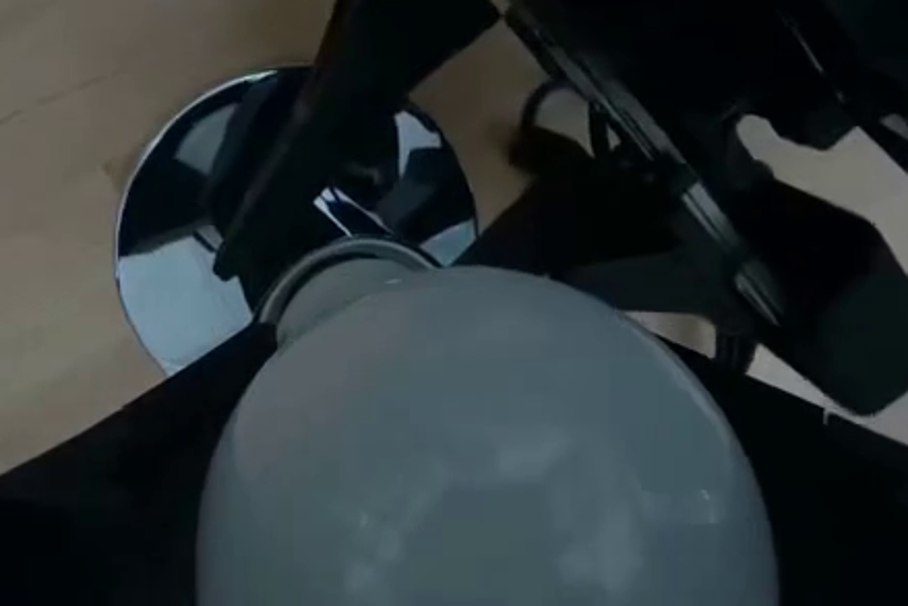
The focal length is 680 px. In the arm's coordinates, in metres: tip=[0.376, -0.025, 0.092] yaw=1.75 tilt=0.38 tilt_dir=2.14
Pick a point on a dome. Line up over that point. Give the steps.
Dome: at (485, 441)
Going straight down, the gripper lands at: (307, 235)
Offset right in the image ~ -0.018 m (as if seen from straight overhead; perspective puts the point's pixel right of the landing spot)
Offset up in the image ~ 0.011 m (as if seen from straight overhead; perspective puts the point's pixel below the landing spot)
Image right, in the arm's axes = (cos(yaw), sin(yaw)) = (cos(1.75), sin(1.75)) = (-0.178, 0.984)
Image up, in the arm's axes = (-sin(yaw), cos(yaw)) = (-0.984, -0.178)
Move = offset right * image right + offset up * image up = -0.018 * (-0.178, 0.984) + 0.011 * (-0.984, -0.178) = (-0.008, -0.020) m
New position = tip + move = (0.376, -0.025) + (-0.008, -0.020) = (0.368, -0.045) m
Length of the move = sqrt((-0.008)**2 + (-0.020)**2) = 0.022 m
Lined up to begin with (within 0.02 m)? 0.022 >= 0.02, so no
